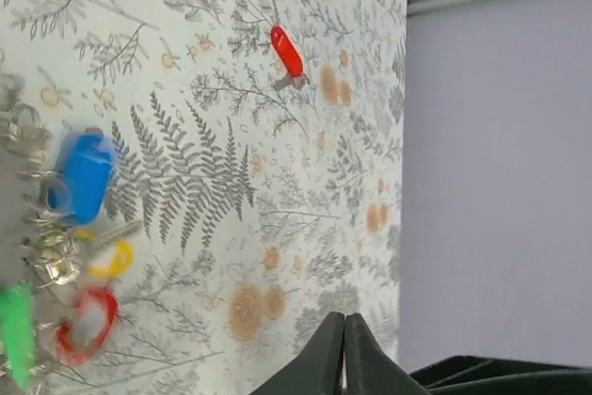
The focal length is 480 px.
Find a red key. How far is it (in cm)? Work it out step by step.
Pixel: (283, 47)
Opposite edges: (273, 28), (300, 75)
Size in the image = sqrt((300 - 273)**2 + (75 - 28)**2) = 54 px
True size ~ 4.7 cm
Depth = focal length * true size / size in the image = 480 * 4.7 / 54 = 41.8 cm
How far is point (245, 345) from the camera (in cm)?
38.1
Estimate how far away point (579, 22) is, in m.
0.703
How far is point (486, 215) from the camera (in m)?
0.748
